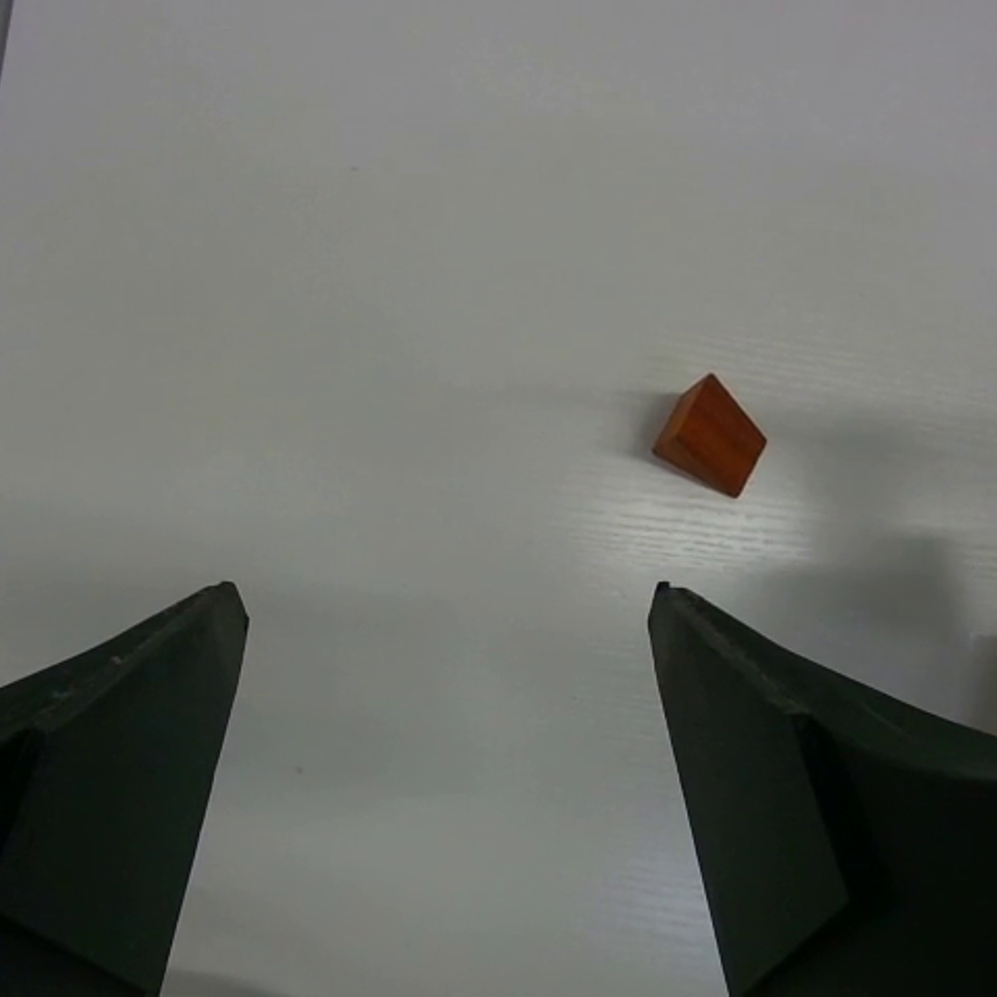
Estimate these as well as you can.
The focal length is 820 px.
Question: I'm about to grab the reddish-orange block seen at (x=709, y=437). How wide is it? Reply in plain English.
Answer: Side to side, the width of the reddish-orange block seen at (x=709, y=437) is about 1.3 inches.

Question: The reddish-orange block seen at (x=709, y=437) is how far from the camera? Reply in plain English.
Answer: In this image, the depth of the reddish-orange block seen at (x=709, y=437) is roughly 12.6 inches.

